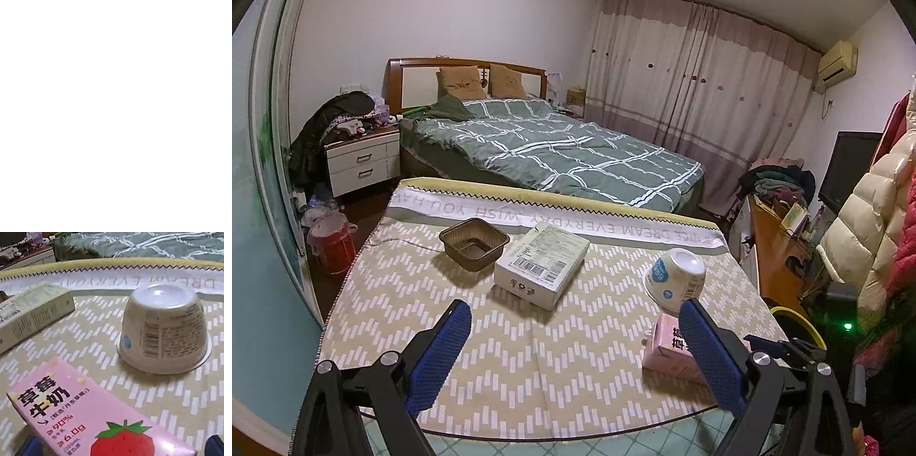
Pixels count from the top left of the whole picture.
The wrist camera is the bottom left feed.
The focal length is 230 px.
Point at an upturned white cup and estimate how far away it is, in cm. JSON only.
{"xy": [165, 331], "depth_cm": 17.7}
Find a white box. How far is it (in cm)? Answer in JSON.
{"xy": [28, 316], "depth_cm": 24.9}
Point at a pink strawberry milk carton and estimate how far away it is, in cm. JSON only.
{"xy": [103, 443], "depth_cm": 11.2}
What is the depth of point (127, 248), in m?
1.052
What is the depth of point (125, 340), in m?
0.204
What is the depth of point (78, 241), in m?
1.425
